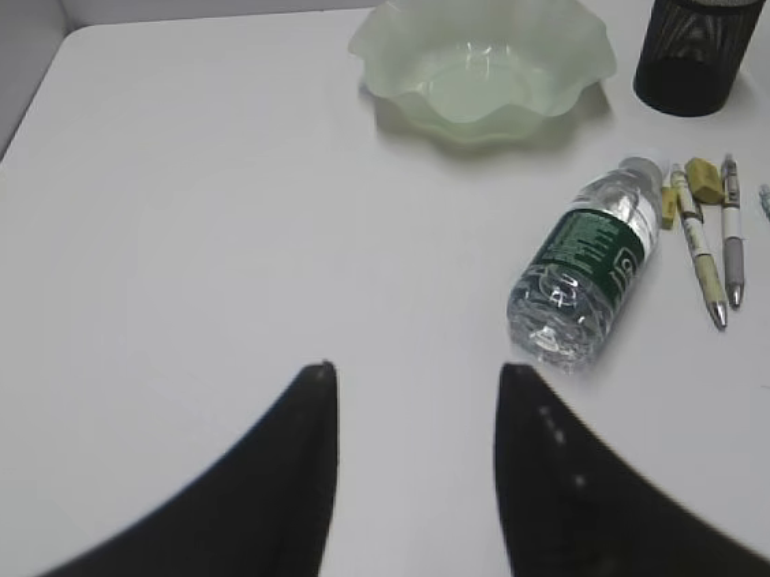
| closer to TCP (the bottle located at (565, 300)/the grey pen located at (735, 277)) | the bottle |
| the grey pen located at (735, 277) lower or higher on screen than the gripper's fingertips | higher |
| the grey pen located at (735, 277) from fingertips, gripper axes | right 20.9 cm, down 10.7 cm and forward 29.6 cm |
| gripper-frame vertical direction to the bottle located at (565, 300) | down |
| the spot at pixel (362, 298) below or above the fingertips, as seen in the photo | above |
